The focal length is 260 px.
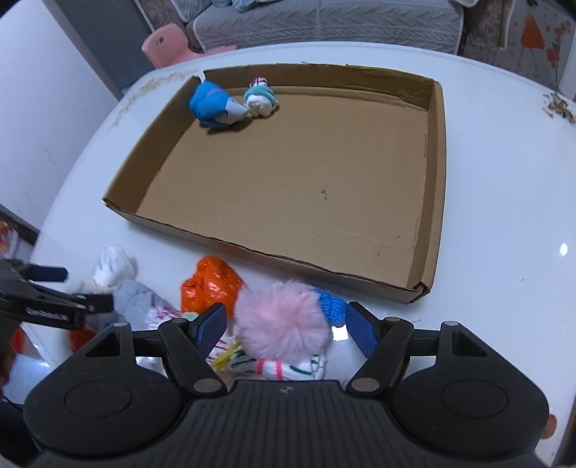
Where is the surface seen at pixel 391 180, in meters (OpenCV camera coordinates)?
(0.081, -0.049, 0.197)

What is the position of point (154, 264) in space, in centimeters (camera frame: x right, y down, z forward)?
(-12.3, 2.1, 21.6)

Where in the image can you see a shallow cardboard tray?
(288, 255)

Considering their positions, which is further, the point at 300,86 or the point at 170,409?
the point at 300,86

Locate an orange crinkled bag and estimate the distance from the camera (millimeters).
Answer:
(212, 283), 172 millimeters

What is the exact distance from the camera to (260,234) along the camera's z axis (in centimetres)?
20.7

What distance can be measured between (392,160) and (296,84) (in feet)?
0.464

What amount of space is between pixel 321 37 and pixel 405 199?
81.3 centimetres

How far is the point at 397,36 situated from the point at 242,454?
1011mm

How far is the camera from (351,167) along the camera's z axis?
0.209 metres

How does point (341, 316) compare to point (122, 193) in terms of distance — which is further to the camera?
point (122, 193)

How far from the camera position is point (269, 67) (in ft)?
0.798

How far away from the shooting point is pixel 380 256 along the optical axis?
179 mm

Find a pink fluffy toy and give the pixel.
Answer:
[284, 322]

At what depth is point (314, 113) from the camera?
0.793 feet

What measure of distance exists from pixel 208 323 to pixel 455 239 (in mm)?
179

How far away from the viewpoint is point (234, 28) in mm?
667

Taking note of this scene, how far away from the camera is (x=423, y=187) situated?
18.8 centimetres

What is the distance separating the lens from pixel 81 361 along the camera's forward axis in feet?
0.165

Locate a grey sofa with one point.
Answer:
(324,21)

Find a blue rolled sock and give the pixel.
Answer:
[211, 104]

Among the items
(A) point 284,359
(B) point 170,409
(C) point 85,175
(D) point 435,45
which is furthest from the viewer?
(D) point 435,45
